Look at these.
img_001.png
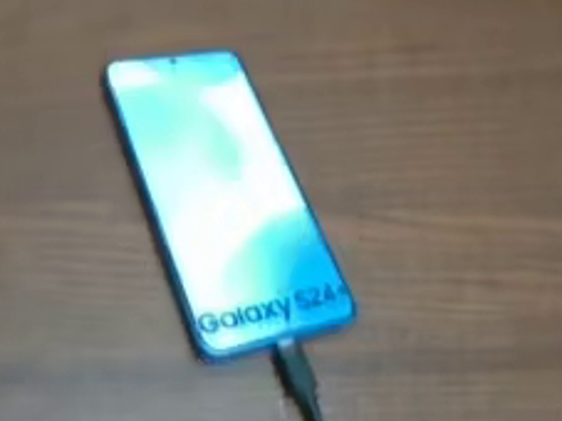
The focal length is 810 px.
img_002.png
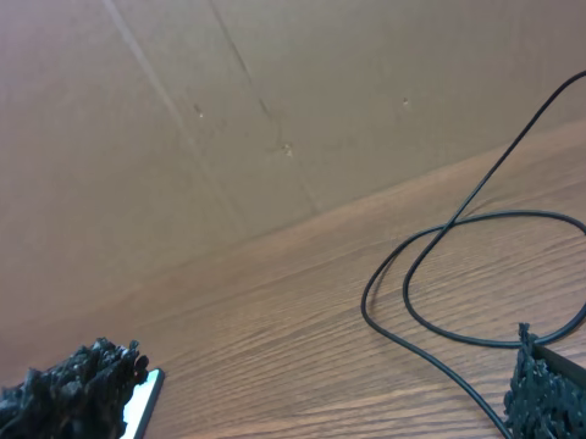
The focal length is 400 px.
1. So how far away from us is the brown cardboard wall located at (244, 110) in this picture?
60.8 centimetres, roughly.
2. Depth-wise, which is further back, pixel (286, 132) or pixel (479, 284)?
Pixel (286, 132) is the more distant one.
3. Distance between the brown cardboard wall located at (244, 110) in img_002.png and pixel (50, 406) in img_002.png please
I'd say 57.3 centimetres.
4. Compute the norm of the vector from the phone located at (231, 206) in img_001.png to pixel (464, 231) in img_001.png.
My estimate is 12.4 centimetres.
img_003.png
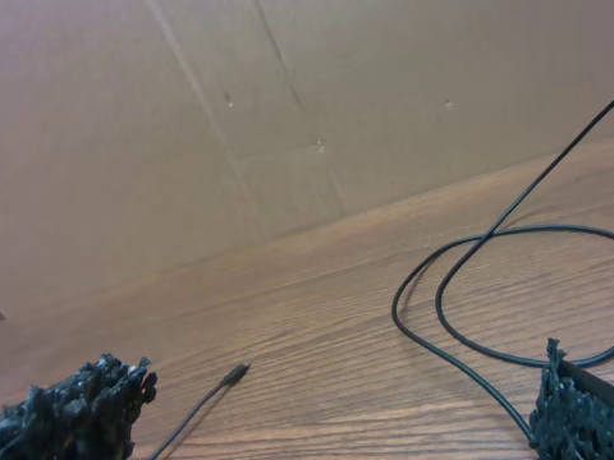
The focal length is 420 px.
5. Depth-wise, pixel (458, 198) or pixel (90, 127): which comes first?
Pixel (458, 198), I think.
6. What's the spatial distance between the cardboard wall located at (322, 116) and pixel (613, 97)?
approx 38.3 centimetres
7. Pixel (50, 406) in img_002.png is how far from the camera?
Its depth is about 7.1 centimetres.
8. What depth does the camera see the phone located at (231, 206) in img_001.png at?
Somewhere near 36.8 centimetres.
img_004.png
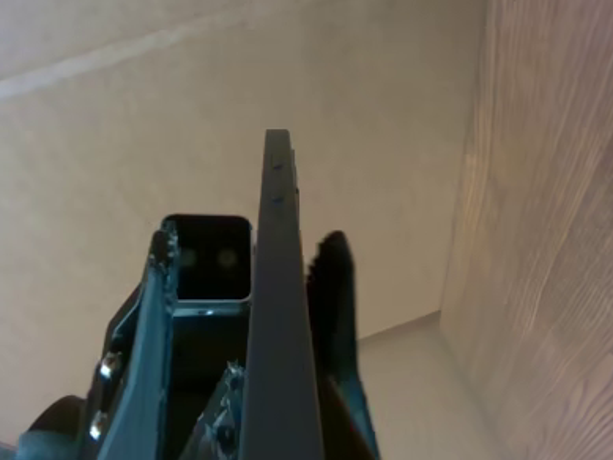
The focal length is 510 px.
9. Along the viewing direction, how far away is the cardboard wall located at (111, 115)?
About 41.1 centimetres.
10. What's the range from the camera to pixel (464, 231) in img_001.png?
It's about 41.7 centimetres away.
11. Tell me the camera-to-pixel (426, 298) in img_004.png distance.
It's about 87.5 centimetres away.
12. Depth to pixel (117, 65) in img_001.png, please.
Roughly 39.2 centimetres.
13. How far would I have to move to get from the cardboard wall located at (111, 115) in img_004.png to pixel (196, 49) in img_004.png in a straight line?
Straight line: 9.0 centimetres.
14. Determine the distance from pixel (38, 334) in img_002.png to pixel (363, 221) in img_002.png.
Looks like 68.8 centimetres.
